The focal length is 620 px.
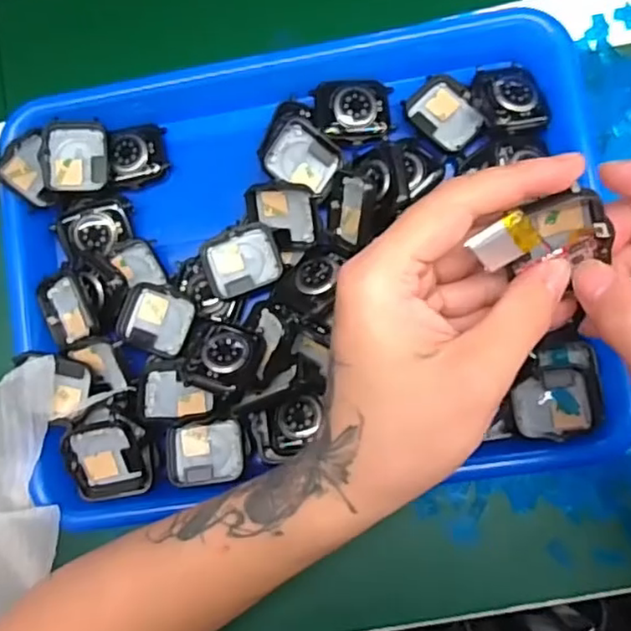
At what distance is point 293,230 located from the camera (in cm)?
35.7

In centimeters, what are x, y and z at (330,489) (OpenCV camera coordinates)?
(0.5, 6.3, 22.5)

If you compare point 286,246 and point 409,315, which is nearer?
point 409,315

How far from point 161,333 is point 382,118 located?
180 mm

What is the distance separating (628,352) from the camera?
0.217m

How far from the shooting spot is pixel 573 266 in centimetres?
23.6

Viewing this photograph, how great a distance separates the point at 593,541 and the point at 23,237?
0.364m

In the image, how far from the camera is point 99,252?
353mm

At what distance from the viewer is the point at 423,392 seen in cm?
21.0

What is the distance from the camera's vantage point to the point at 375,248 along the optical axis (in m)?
0.216

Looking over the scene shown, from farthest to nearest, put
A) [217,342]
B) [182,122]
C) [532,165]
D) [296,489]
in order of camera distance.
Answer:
[182,122] > [217,342] > [296,489] > [532,165]

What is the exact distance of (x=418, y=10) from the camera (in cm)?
53.0

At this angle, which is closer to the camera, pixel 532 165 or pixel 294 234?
pixel 532 165

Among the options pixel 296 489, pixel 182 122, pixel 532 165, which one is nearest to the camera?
pixel 532 165

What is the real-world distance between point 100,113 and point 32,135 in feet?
0.137

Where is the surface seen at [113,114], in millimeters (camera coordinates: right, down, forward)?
(-121, -120, 369)

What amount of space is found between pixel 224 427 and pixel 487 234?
0.652 ft

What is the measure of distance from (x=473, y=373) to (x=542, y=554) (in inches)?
7.43

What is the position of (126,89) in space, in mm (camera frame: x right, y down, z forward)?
(-114, -136, 373)

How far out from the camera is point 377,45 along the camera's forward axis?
14.73 inches

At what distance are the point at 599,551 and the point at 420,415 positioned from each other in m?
0.202

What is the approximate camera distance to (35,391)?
0.330 m

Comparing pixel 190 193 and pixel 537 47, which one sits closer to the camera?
pixel 537 47
